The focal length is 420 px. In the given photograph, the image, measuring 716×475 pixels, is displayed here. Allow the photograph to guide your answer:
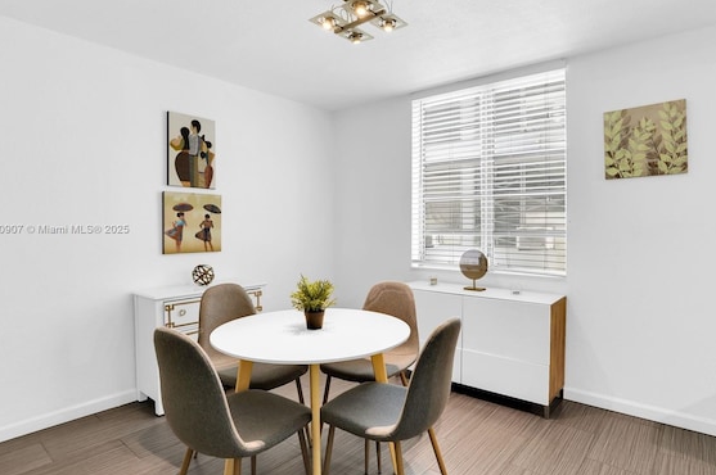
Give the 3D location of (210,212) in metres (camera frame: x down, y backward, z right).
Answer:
(-0.22, -3.66, -1.26)

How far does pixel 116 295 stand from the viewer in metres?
3.17

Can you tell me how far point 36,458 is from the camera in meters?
2.51

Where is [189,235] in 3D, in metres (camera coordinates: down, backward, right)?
(-0.02, -3.55, -1.39)

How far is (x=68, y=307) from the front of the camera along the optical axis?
9.70 ft

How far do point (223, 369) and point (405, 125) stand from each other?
9.08 ft

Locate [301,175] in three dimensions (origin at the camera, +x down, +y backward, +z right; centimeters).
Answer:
(-66, -445, -59)

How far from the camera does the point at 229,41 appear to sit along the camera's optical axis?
9.60ft

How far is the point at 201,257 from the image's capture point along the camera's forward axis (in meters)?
3.64

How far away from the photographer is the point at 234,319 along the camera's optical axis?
9.03 ft

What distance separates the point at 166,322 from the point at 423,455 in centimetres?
192

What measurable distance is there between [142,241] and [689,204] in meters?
3.87

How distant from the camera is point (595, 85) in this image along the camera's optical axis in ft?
9.86

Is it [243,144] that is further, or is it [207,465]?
[243,144]

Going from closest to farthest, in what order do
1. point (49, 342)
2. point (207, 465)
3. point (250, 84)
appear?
point (207, 465) < point (49, 342) < point (250, 84)

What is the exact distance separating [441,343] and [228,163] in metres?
2.85

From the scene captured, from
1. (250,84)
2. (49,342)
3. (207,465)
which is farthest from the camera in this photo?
(250,84)

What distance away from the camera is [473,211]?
12.2 feet

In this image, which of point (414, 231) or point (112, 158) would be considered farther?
point (414, 231)

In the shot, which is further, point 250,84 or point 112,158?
point 250,84

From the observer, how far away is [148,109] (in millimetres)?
3305

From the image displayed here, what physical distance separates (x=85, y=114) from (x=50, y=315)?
138 cm

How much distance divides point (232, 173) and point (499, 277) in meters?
2.52
